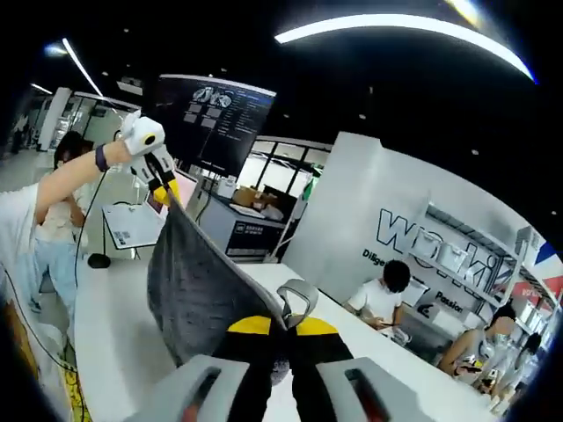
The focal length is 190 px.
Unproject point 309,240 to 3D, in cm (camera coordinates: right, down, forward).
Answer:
(42.8, 24.0, 305.6)

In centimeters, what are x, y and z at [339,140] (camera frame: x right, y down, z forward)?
(97.6, -150.7, 289.5)

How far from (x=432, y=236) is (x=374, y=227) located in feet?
3.348

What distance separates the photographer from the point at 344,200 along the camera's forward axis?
9.267 feet

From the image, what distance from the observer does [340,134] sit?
9.472 ft

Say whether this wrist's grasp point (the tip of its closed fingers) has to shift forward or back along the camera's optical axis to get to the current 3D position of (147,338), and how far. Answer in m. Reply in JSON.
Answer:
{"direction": "forward", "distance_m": 0.185}

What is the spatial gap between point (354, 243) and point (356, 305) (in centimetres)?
157.5

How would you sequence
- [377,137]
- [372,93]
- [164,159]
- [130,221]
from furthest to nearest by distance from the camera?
[377,137] > [372,93] > [130,221] > [164,159]

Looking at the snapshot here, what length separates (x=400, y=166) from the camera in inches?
94.69

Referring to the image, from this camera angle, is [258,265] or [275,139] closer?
[258,265]

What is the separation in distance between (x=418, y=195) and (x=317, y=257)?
76.65 inches

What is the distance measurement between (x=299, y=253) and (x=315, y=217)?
0.668 meters

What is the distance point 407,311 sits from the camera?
1510 millimetres

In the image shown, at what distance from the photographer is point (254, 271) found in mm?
1003

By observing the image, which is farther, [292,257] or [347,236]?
[292,257]

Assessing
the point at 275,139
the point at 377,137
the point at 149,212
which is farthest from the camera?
the point at 275,139

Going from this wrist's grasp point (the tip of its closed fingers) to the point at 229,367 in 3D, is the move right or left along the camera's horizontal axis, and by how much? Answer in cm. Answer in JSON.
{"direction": "left", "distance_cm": 3.1}

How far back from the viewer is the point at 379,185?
8.454ft

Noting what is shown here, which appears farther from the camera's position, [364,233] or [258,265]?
[364,233]

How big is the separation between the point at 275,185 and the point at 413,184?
10.368 ft

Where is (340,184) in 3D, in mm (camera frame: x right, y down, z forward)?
(933, -682, 2858)

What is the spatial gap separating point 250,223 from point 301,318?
2504 mm

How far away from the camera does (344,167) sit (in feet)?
9.308

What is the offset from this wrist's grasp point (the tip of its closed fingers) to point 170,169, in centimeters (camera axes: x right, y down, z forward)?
(-23.9, -17.0, 18.2)

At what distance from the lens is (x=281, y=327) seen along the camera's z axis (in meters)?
0.092

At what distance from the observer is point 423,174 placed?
221.8 centimetres

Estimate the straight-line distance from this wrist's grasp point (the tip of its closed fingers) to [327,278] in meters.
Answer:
2.967
